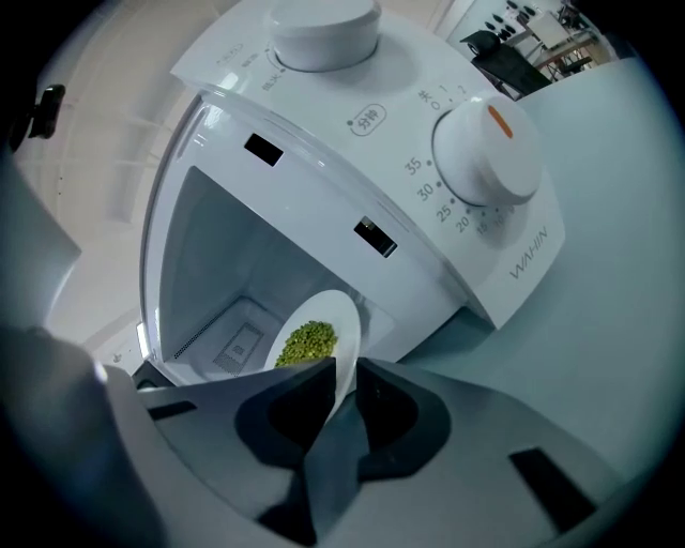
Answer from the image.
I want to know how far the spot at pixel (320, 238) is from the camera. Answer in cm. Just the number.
8.7
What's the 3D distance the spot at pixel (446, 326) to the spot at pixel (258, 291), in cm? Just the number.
41.9
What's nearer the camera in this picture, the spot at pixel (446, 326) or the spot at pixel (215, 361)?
spot at pixel (446, 326)
